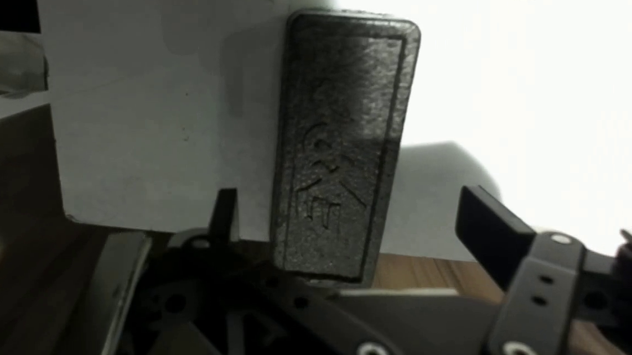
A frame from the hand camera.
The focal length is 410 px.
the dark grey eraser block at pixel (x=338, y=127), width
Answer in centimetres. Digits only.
5.5
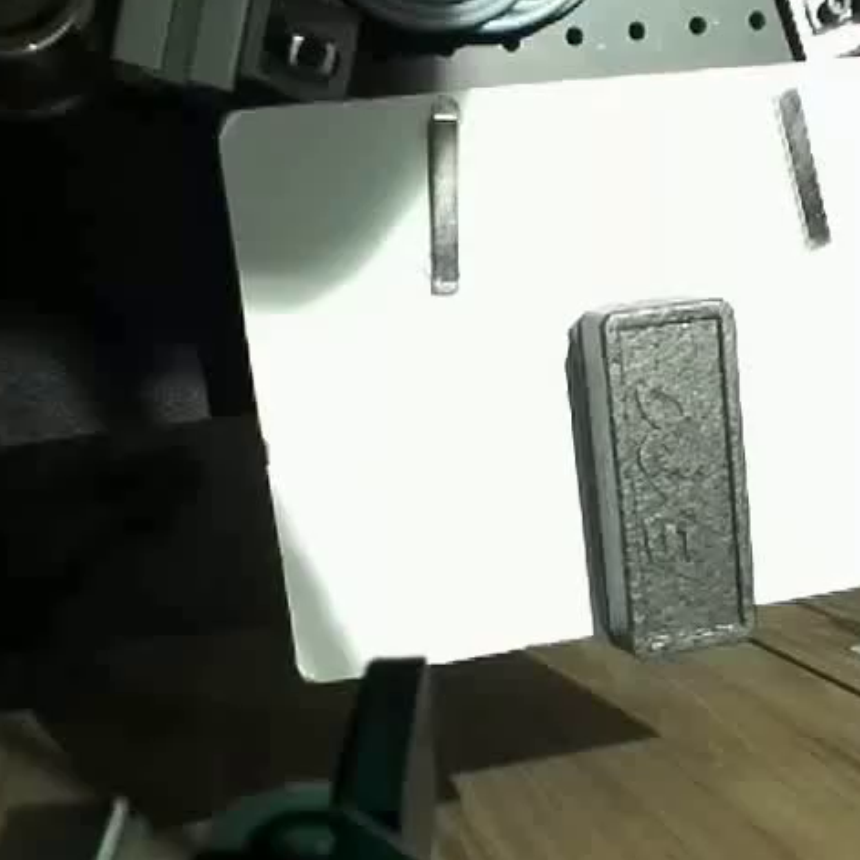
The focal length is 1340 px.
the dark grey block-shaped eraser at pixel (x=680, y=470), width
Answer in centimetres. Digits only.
6.1
